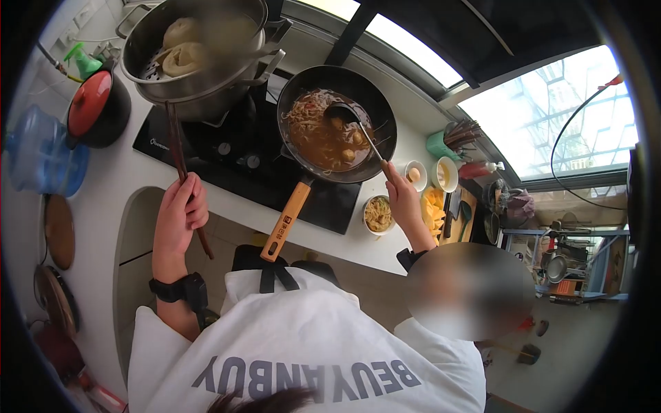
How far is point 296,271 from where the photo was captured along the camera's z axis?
48.4cm

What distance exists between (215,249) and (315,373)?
1.21 m

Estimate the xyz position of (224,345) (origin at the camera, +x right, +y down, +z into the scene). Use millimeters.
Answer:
(-118, 183, 192)

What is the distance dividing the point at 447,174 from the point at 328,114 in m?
0.56

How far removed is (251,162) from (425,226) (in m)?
0.46

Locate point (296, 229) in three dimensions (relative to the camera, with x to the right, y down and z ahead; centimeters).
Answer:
(-7.0, 9.5, 60.1)

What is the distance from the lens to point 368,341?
259mm

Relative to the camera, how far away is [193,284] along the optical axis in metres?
0.25

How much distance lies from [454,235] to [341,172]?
2.084 ft

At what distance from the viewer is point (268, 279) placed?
1.486ft

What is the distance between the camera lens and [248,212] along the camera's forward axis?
571mm

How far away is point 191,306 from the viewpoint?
260 mm

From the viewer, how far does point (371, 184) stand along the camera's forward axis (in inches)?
27.53

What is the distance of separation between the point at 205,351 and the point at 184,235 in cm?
16.4

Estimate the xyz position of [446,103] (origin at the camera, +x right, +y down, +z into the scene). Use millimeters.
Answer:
(430, -319, 578)

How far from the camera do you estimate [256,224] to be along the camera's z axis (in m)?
0.57

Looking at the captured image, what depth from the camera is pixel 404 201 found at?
1.354ft
